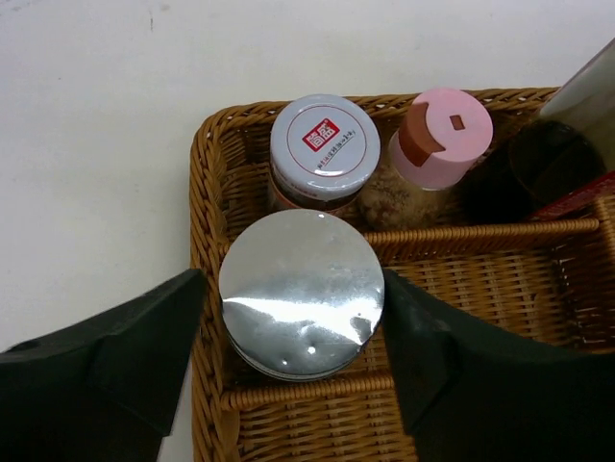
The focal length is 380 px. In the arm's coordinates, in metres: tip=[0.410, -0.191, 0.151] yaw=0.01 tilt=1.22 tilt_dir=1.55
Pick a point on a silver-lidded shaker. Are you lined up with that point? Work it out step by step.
Silver-lidded shaker: at (308, 250)
Going straight down, the gripper lands at: (288, 278)
Gap right in the image: about 0.006 m
Gap up in the image: about 0.005 m
Image right, in the arm's axes = (cos(yaw), sin(yaw)) = (cos(0.01), sin(0.01)) = (1.000, 0.010)
Image up, in the arm's axes = (-sin(yaw), cos(yaw)) = (-0.010, 1.000)
Move = gap right * image right + gap up * image up = 0.006 * (1.000, 0.010) + 0.005 * (-0.010, 1.000) = (0.006, 0.005) m
Target = tip + move = (0.410, -0.191) + (0.006, 0.005) = (0.416, -0.186) m
Distance to move = sqrt(0.006^2 + 0.005^2) = 0.008 m
Lined up (within 0.02 m)? 0.008 < 0.02, so yes
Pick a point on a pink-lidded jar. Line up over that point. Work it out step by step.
Pink-lidded jar: at (444, 135)
Going straight down, the gripper lands at: (288, 278)
Gap right in the image: about 0.083 m
Gap up in the image: about 0.081 m
Image right, in the arm's axes = (cos(yaw), sin(yaw)) = (cos(0.01), sin(0.01)) = (1.000, 0.010)
Image up, in the arm's axes = (-sin(yaw), cos(yaw)) = (-0.010, 1.000)
Move = gap right * image right + gap up * image up = 0.083 * (1.000, 0.010) + 0.081 * (-0.010, 1.000) = (0.082, 0.082) m
Target = tip + move = (0.410, -0.191) + (0.082, 0.082) = (0.492, -0.109) m
Distance to move = sqrt(0.082^2 + 0.082^2) = 0.116 m
Lined up to begin with (within 0.02 m)? 0.116 >= 0.02, so no
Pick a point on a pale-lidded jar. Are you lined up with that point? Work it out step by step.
Pale-lidded jar: at (322, 144)
Going straight down, the gripper lands at: (288, 278)
Gap right in the image: about 0.020 m
Gap up in the image: about 0.082 m
Image right, in the arm's axes = (cos(yaw), sin(yaw)) = (cos(0.01), sin(0.01)) = (1.000, 0.010)
Image up, in the arm's axes = (-sin(yaw), cos(yaw)) = (-0.010, 1.000)
Move = gap right * image right + gap up * image up = 0.020 * (1.000, 0.010) + 0.082 * (-0.010, 1.000) = (0.019, 0.082) m
Target = tip + move = (0.410, -0.191) + (0.019, 0.082) = (0.429, -0.109) m
Distance to move = sqrt(0.019^2 + 0.082^2) = 0.084 m
Lined up (within 0.02 m)? 0.084 >= 0.02, so no
